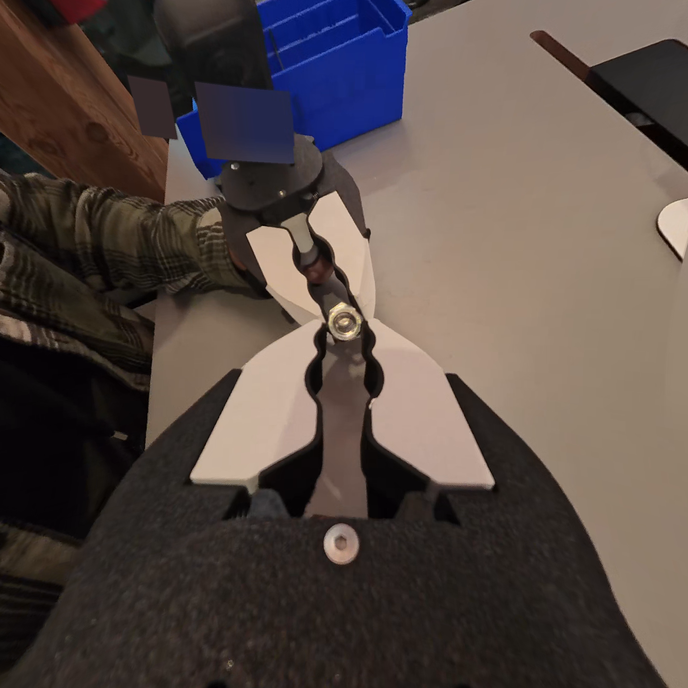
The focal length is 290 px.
1. distance camera pixel (533, 478)
(a) 4.5 cm (b) 6.4 cm
(b) 6.4 cm
2. Given 60 cm, is pixel (472, 275) nearer the camera than that?
(a) No (b) Yes
(b) Yes
3. How far does the camera sit from pixel (317, 241)?
(a) 30.5 cm (b) 12.3 cm (c) 19.4 cm
(c) 19.4 cm
4. I need to know which is nearer the camera, pixel (466, 546) or pixel (478, 4).
(a) pixel (466, 546) (b) pixel (478, 4)
(a) pixel (466, 546)
5. Pixel (419, 640) and pixel (192, 344): which one is nearer to the camera?
(a) pixel (419, 640) (b) pixel (192, 344)
(a) pixel (419, 640)
6. Give the 3D distance separating pixel (472, 275) and pixel (533, 478).
(a) 25.7 cm (b) 38.5 cm (c) 57.7 cm
(a) 25.7 cm
7. Find the real distance, not the image one, between pixel (317, 241) and pixel (478, 4).
(a) 60.7 cm (b) 40.0 cm
(a) 60.7 cm
